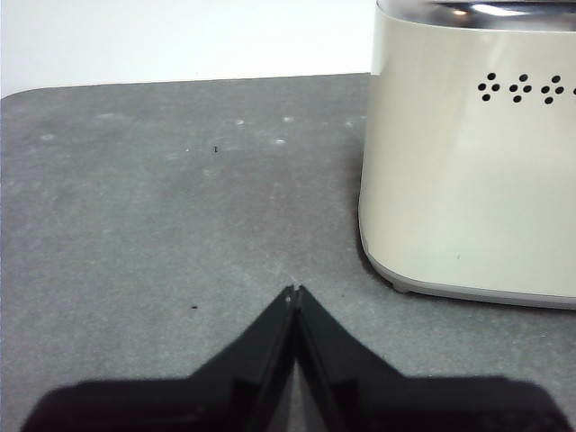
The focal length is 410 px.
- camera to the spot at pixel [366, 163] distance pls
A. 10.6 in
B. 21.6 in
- A
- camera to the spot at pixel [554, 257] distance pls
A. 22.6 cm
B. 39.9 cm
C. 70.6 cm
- A
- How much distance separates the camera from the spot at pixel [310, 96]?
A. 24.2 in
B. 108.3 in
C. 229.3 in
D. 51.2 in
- A
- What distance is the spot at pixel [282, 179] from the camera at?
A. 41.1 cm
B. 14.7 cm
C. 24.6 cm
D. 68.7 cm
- A
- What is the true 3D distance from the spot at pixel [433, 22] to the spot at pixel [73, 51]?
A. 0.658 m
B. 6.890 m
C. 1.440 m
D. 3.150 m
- A
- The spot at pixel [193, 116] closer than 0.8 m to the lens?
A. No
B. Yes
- B
